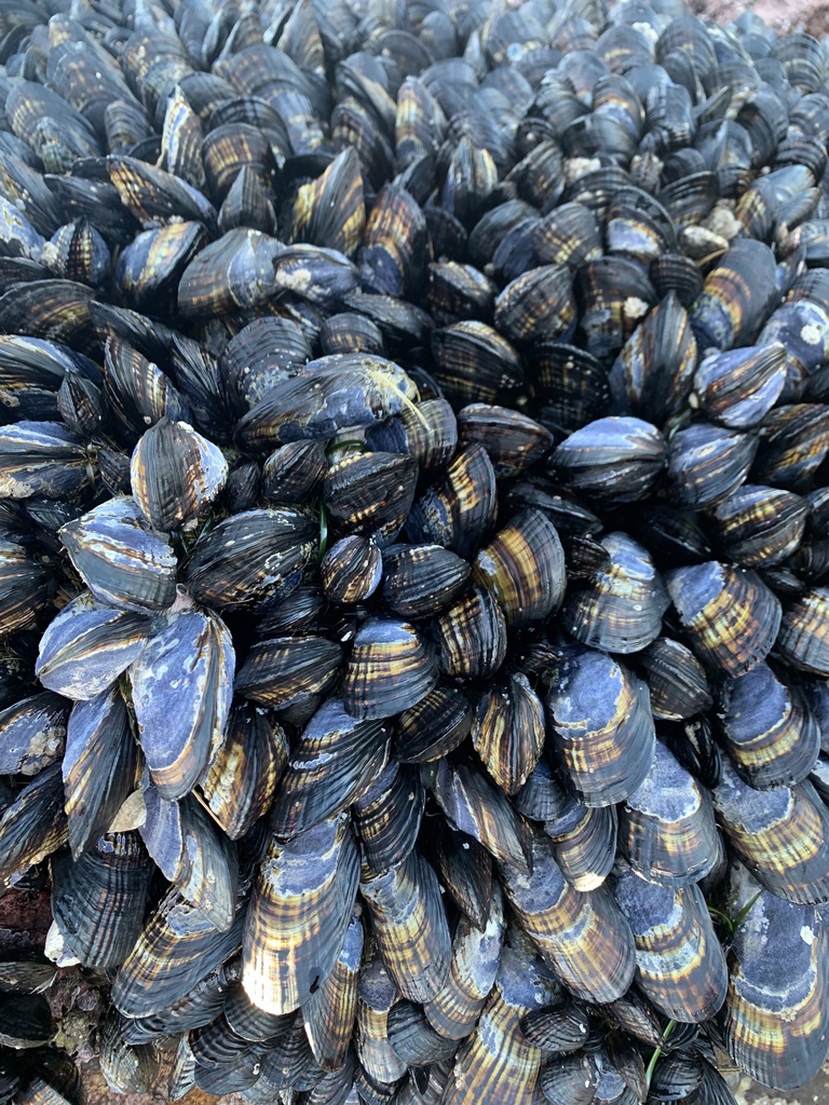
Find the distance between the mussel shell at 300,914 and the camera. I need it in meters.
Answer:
0.313 meters.
